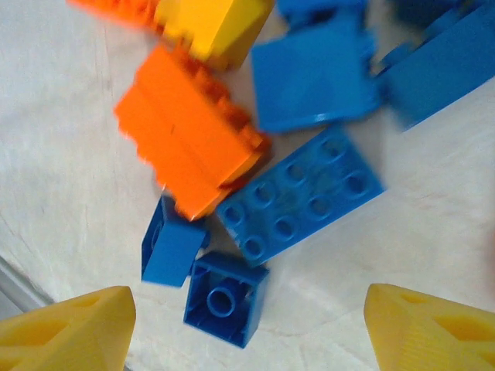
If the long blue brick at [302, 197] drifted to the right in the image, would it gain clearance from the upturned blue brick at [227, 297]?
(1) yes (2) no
(1)
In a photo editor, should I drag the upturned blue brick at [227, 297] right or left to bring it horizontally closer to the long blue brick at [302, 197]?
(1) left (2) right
(2)
